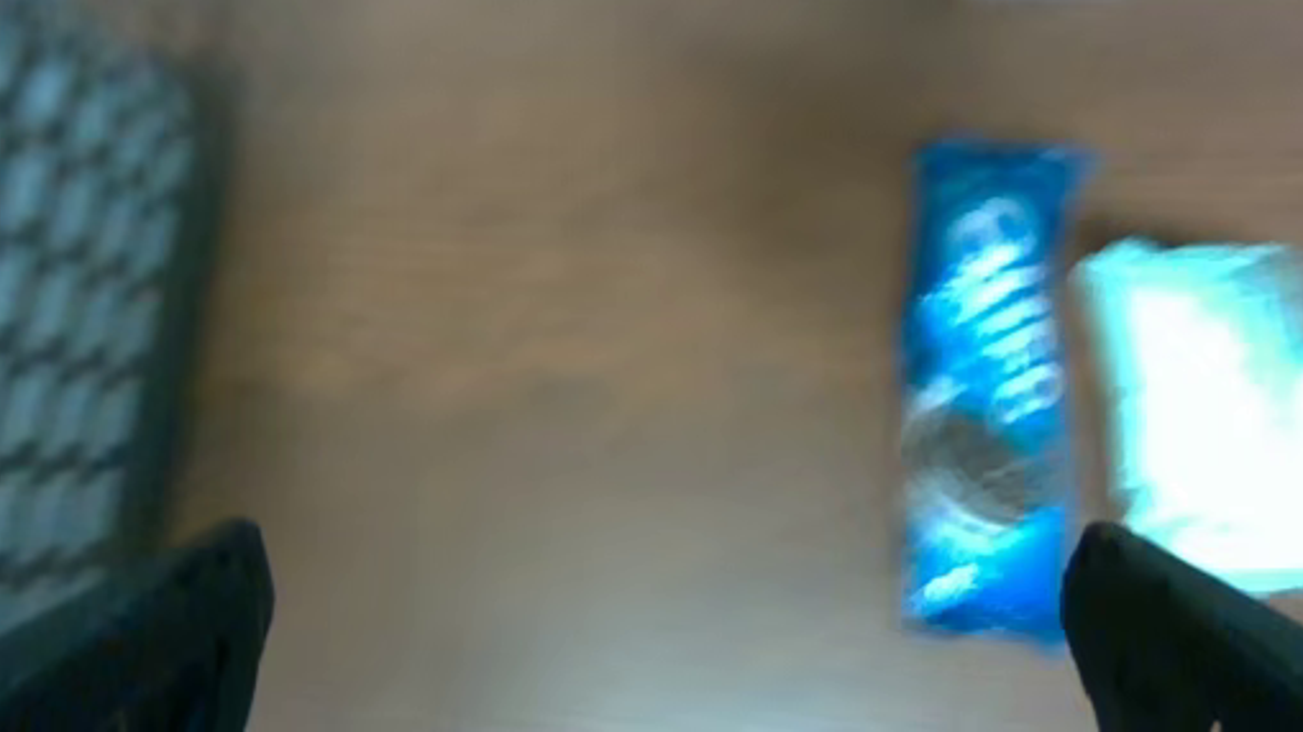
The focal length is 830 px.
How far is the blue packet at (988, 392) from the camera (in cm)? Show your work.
Actual size ≈ 19.2 cm
Edges: (980, 630), (998, 144)
Size in pixels = sqrt((998 - 980)^2 + (630 - 144)^2) = 486 px
Distance from the camera = focal length * actual size / size in pixels = 830 * 19.2 / 486 = 32.8 cm
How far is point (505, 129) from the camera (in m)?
0.386
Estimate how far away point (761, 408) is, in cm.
34.1
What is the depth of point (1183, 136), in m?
0.346
